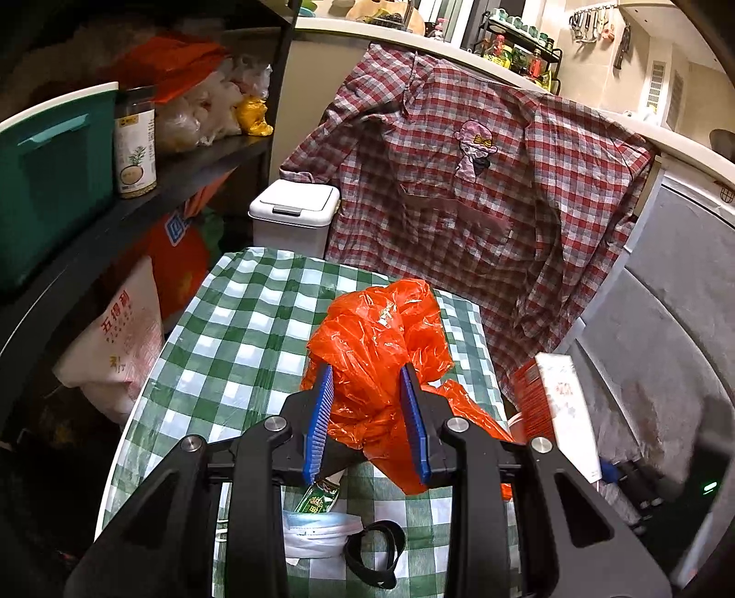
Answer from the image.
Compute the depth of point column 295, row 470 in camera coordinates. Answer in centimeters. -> ~6.2 cm
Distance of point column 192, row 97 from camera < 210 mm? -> No
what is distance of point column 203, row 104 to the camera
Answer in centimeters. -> ~43.3 cm
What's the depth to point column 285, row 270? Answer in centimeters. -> ~46.9 cm
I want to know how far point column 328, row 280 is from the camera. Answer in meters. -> ~0.469 m
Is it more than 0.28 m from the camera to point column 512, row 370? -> Yes
